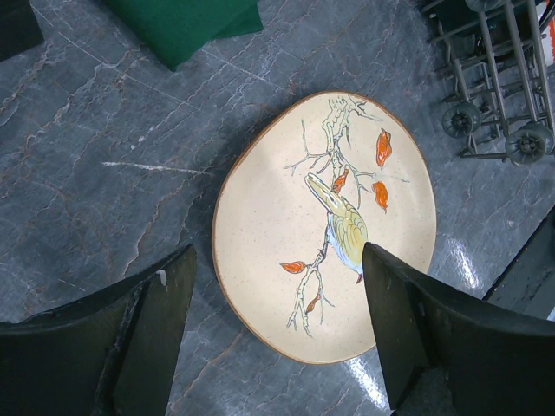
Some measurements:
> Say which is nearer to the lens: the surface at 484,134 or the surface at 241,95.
The surface at 241,95.
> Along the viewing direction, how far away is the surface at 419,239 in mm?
302 mm.
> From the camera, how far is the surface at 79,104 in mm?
193 mm.
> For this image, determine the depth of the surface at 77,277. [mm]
198 mm.
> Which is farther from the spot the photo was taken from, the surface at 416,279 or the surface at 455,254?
The surface at 455,254.
